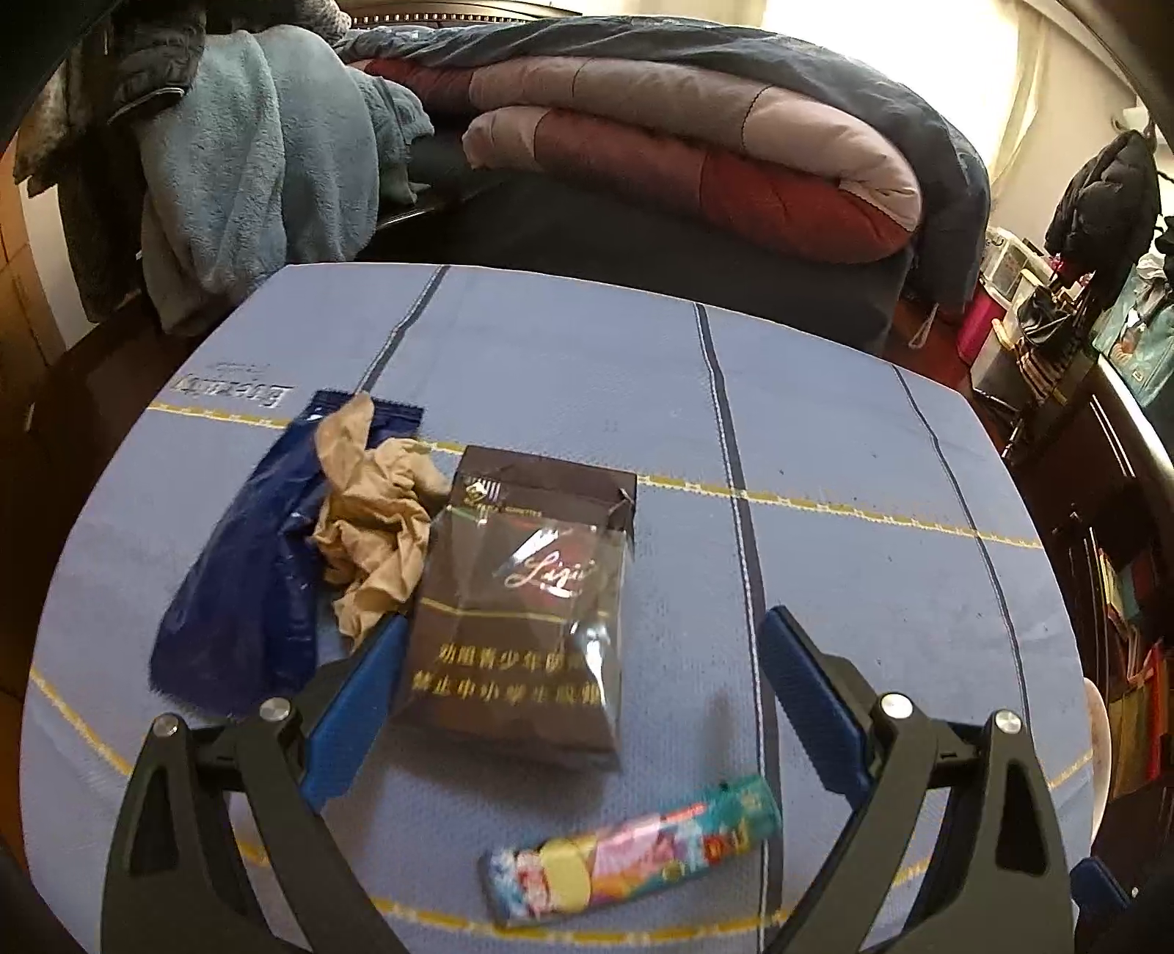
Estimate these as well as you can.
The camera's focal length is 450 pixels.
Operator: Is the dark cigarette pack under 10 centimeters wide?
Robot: Yes
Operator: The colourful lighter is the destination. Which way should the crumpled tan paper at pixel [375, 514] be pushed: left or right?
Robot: right
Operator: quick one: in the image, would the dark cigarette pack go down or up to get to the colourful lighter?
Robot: down
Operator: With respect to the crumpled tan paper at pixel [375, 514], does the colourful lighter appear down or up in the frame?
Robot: down
